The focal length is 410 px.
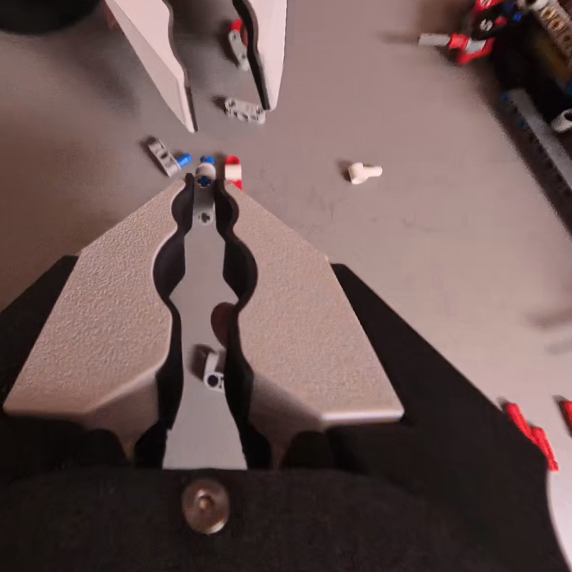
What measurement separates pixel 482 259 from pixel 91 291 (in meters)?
0.188

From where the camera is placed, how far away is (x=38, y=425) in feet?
0.197

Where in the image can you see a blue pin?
(208, 160)

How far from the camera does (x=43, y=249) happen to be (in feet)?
0.646

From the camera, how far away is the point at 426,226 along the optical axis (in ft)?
0.708

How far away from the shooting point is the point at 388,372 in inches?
3.06

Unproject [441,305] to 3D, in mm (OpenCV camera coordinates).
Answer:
(68, 6, 209)

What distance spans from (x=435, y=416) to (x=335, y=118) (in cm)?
18.8

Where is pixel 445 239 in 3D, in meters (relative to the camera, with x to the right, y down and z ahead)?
(0.074, -0.025, 0.215)

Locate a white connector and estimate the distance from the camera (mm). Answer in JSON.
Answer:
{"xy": [361, 171], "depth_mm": 210}

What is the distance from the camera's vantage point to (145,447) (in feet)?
0.614

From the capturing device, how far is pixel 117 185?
0.677 ft

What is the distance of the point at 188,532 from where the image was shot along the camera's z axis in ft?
0.168

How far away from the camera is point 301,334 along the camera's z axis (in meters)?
0.081
